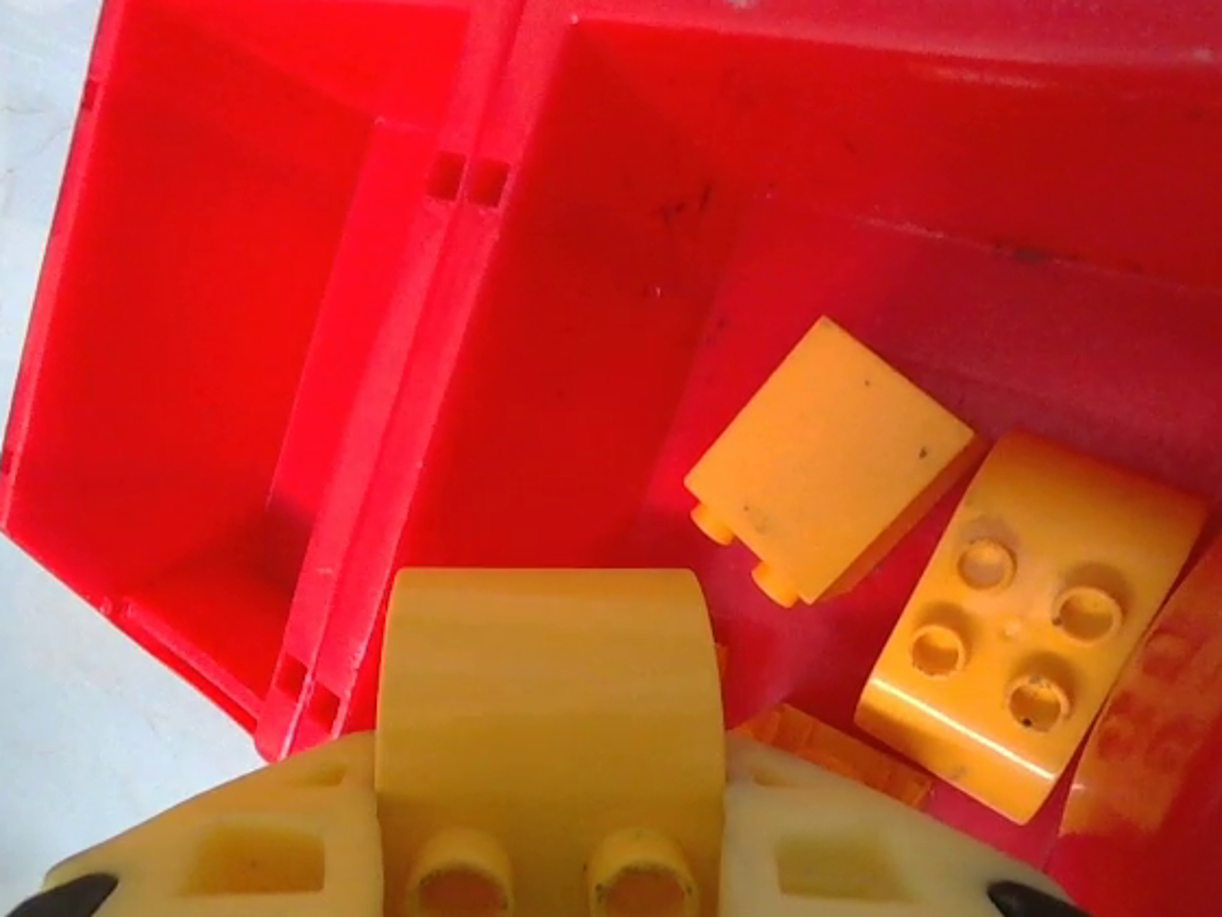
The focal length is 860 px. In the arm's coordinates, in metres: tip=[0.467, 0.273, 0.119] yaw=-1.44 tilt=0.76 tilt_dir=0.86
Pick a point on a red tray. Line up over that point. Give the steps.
Red tray: pixel (434, 249)
Where the gripper would land: (802, 671)
Gap right in the image ≈ -0.035 m
Gap up in the image ≈ 0.072 m
Image right, in the arm's axes = (cos(yaw), sin(yaw)) = (cos(-1.44), sin(-1.44)) = (0.130, -0.991)
Image up, in the arm's axes = (-sin(yaw), cos(yaw)) = (0.991, 0.130)
Move = gap right × image right + gap up × image up = -0.035 × (0.130, -0.991) + 0.072 × (0.991, 0.130) = (0.067, 0.044) m
New position = tip + move = (0.467, 0.273) + (0.067, 0.044) = (0.534, 0.317) m
Length of the move = √(0.067² + 0.044²) = 0.080 m
Lined up before the move (within 0.02 m)? 0.080 ≥ 0.02, so no
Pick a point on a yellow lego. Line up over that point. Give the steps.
Yellow lego: pixel (1061, 552)
Where the gripper would land: (802, 671)
Gap right in the image ≈ 0.048 m
Gap up in the image ≈ 0.025 m
Image right, in the arm's axes = (cos(yaw), sin(yaw)) = (cos(-1.44), sin(-1.44)) = (0.130, -0.991)
Image up, in the arm's axes = (-sin(yaw), cos(yaw)) = (0.991, 0.130)
Move = gap right × image right + gap up × image up = 0.048 × (0.130, -0.991) + 0.025 × (0.991, 0.130) = (0.031, -0.044) m
New position = tip + move = (0.467, 0.273) + (0.031, -0.044) = (0.498, 0.229) m
Length of the move = √(0.031² + (-0.044)²) = 0.054 m
Lined up before the move (within 0.02 m)? 0.054 ≥ 0.02, so no
